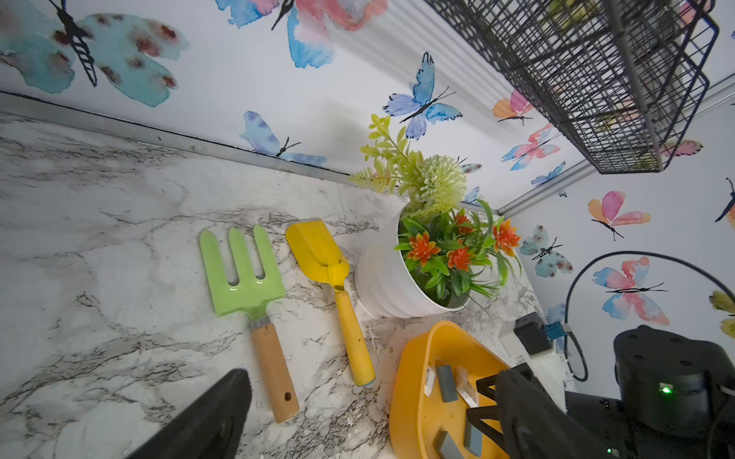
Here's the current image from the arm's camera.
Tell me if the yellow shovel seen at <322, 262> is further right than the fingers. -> no
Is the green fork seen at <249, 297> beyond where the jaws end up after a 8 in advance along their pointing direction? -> no
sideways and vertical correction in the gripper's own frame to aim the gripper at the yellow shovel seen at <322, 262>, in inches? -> left 2.3 in, then down 3.2 in
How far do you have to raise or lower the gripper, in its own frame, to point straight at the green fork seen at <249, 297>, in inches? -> down 3.5 in
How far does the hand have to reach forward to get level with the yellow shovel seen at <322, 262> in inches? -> 8.0 in
